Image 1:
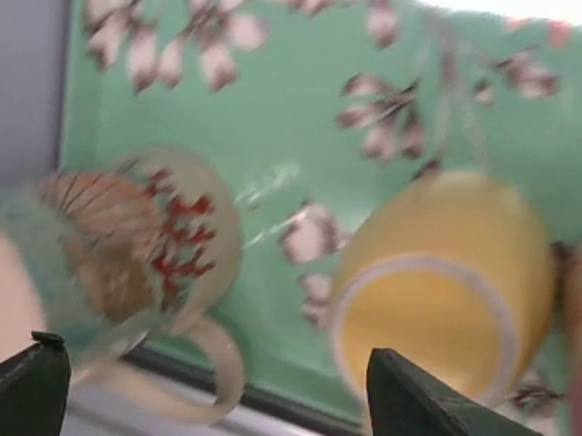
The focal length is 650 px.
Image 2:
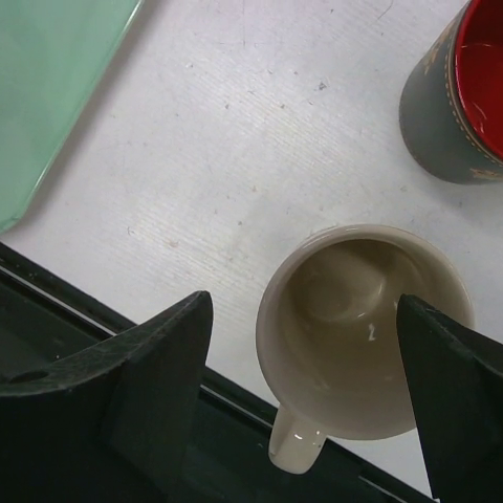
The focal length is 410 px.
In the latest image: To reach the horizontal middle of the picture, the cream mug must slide left.
